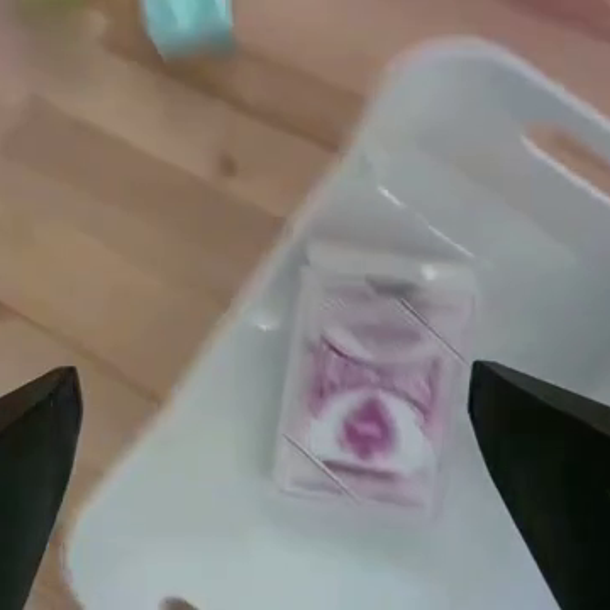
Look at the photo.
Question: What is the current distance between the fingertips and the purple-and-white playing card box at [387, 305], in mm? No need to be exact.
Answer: ~108 mm

